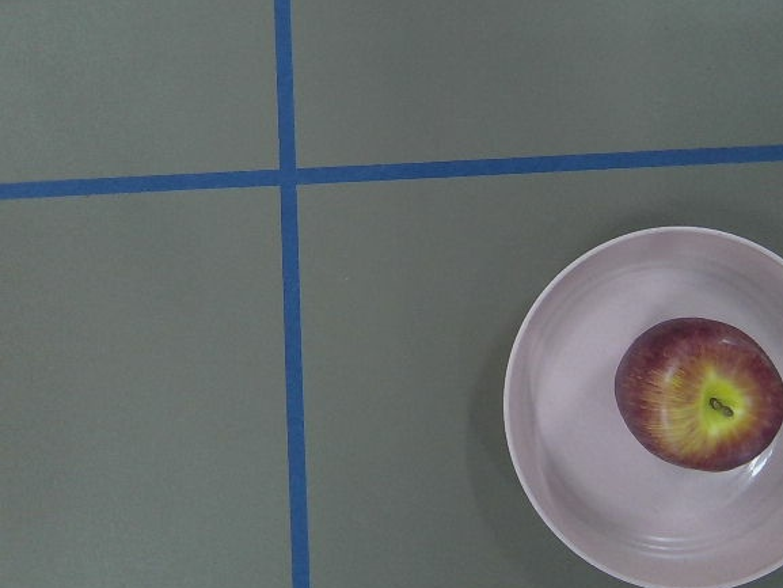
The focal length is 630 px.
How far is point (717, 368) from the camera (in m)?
0.306
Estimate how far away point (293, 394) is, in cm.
37.9
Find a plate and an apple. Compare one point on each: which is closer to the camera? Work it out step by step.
Plate: at (661, 526), depth ≈ 36.6 cm
Apple: at (700, 398), depth ≈ 30.7 cm
Compare the depths: 30.7 < 36.6
Closer: apple
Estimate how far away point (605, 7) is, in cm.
39.4
